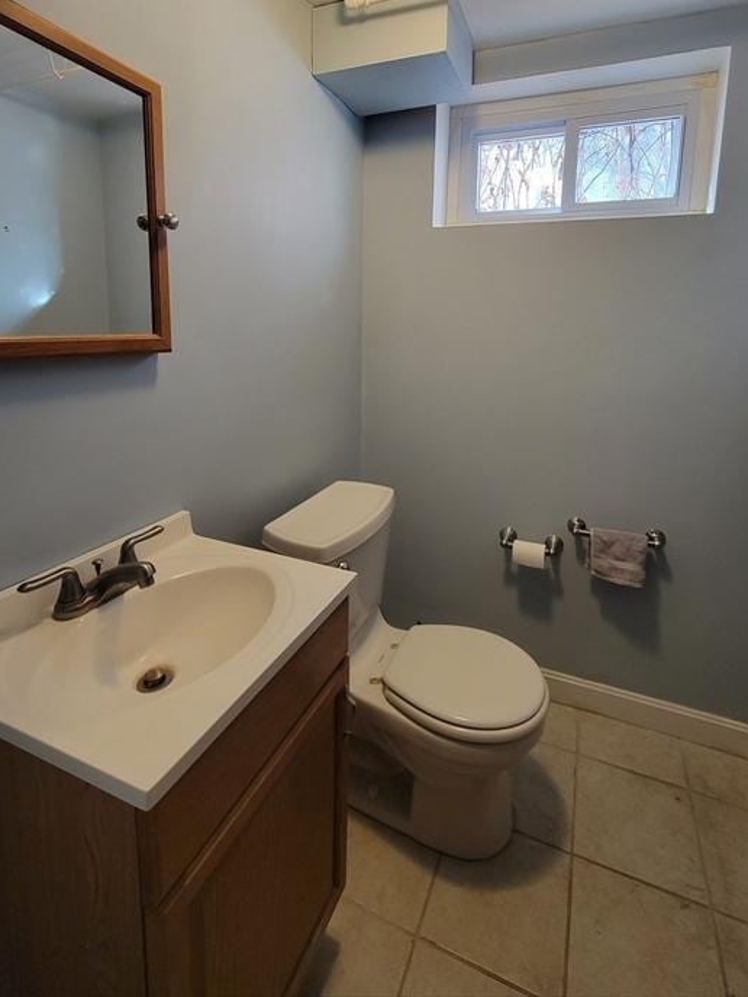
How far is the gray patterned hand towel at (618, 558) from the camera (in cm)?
161.7
